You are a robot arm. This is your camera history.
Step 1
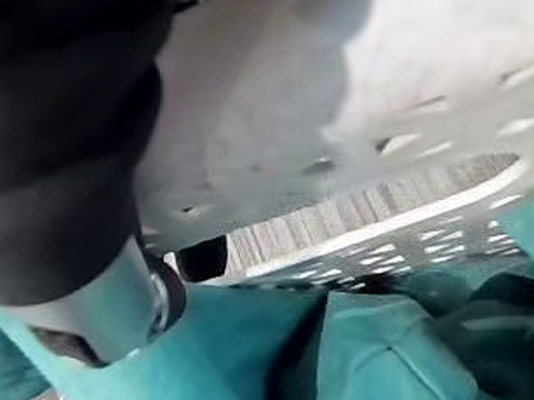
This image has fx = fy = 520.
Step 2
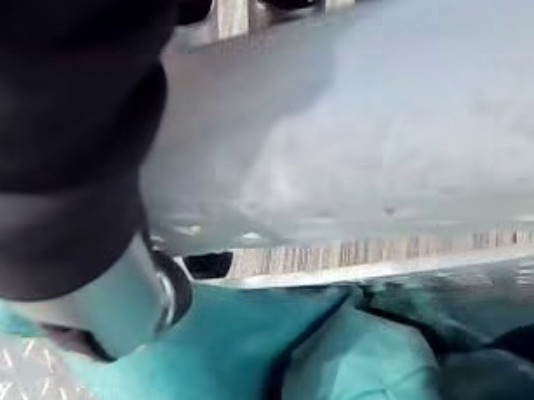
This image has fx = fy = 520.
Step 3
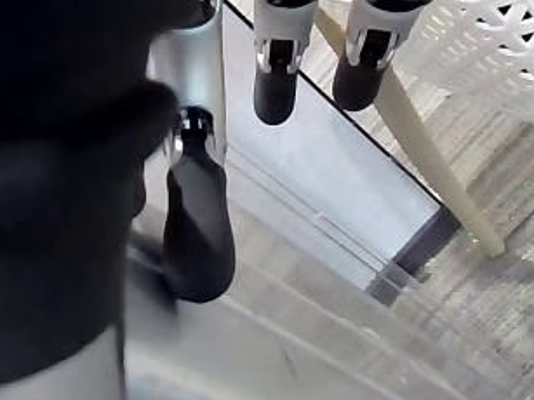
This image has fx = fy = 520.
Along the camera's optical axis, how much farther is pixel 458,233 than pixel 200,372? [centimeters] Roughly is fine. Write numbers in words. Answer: Seventy-two centimetres.
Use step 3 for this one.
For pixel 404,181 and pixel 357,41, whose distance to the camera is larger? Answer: Pixel 404,181.
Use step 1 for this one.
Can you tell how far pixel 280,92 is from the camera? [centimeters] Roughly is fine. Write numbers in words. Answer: Eight centimetres.
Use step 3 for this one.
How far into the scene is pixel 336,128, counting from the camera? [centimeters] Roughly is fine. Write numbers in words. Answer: Seventy-two centimetres.
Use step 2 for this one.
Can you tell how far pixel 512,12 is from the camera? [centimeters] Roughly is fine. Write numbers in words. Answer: Six centimetres.
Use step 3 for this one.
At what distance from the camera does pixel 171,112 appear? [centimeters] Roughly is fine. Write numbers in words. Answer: Six centimetres.
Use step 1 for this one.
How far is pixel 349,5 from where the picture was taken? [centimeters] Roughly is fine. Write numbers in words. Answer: Seven centimetres.
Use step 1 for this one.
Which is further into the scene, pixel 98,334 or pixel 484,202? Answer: Pixel 484,202.
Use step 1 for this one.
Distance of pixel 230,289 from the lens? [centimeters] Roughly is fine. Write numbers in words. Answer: Sixteen centimetres.
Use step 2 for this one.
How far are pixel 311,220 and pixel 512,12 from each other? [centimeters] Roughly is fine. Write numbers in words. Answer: Four centimetres.
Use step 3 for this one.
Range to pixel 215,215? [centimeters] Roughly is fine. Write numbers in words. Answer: Twelve centimetres.
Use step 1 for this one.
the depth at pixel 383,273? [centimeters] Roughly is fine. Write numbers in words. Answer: Eighteen centimetres.
